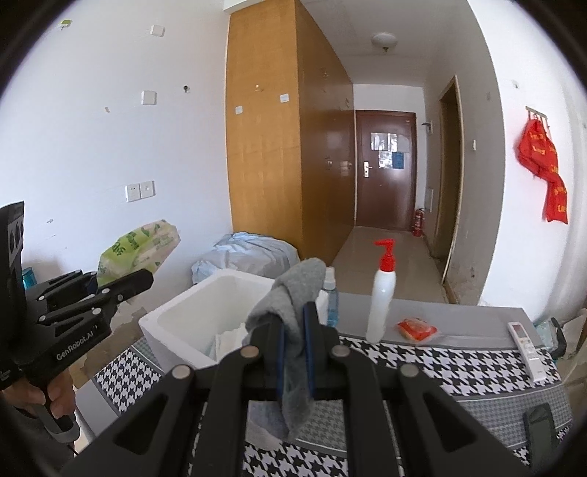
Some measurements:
- farthest of point (132, 191) and point (196, 280): point (196, 280)
- measured depth of point (386, 163): 10.7 feet
- point (121, 184) depth value: 2.7 feet
- point (386, 163) → point (447, 270) length: 7.1 feet
- point (340, 185) camera distance: 8.2 feet
